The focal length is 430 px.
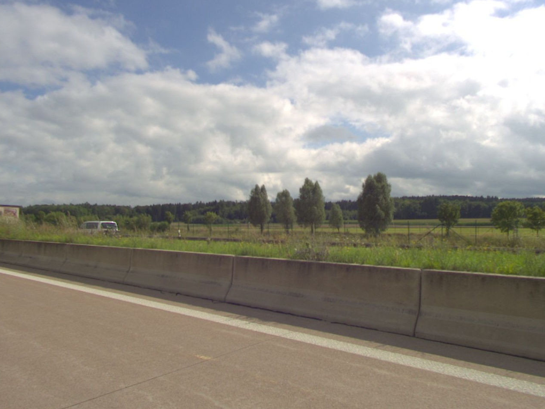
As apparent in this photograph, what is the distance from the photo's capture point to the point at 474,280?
504 cm

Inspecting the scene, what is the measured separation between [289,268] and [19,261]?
11.6 meters

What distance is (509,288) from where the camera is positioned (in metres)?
4.78

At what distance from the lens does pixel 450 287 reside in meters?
5.22

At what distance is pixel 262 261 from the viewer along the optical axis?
23.9 feet

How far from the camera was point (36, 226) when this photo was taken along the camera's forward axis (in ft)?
56.7

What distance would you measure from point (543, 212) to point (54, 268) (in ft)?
159

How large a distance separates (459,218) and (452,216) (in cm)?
240

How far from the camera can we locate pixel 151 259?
9429 mm

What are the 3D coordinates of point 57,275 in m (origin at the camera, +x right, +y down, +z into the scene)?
(-5.98, 1.92, 11.95)

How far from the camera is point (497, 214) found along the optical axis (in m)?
57.9

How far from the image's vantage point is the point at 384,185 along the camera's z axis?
78.1 meters

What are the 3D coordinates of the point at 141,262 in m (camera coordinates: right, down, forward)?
(-2.98, 1.27, 9.74)

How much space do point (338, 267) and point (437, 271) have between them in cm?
142

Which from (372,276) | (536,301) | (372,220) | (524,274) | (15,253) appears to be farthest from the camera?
(372,220)

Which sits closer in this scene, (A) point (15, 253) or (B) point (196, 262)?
(B) point (196, 262)

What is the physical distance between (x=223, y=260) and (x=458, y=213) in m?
69.3

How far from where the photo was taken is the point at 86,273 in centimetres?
1119

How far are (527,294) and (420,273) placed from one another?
1.22 meters

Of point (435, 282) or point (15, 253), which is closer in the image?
point (435, 282)

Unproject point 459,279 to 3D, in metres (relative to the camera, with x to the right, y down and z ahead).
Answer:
(2.24, 0.88, 5.13)

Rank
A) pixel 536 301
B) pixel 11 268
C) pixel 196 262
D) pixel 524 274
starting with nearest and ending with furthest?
pixel 536 301
pixel 524 274
pixel 196 262
pixel 11 268

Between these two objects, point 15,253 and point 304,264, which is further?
point 15,253
